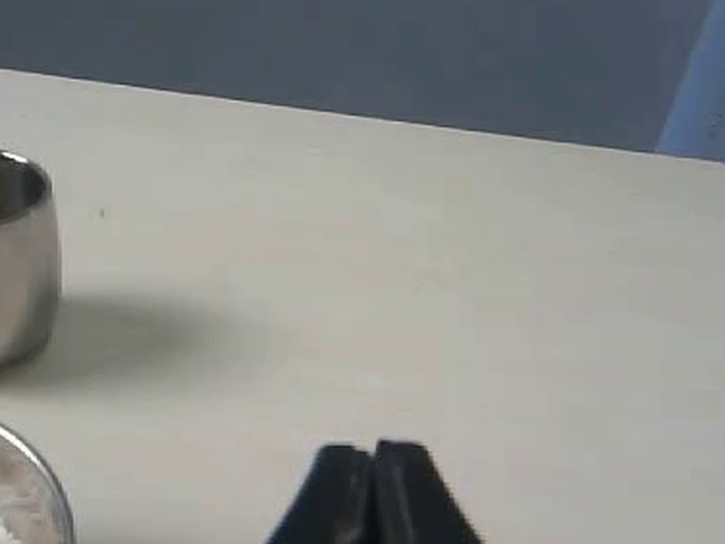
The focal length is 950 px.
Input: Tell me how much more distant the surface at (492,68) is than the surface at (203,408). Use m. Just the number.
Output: 0.506
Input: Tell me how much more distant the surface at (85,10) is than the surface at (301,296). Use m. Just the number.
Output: 0.346
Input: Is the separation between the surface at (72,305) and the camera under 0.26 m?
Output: no
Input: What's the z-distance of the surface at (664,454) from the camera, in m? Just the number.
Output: 0.421
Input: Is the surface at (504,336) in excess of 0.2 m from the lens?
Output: yes
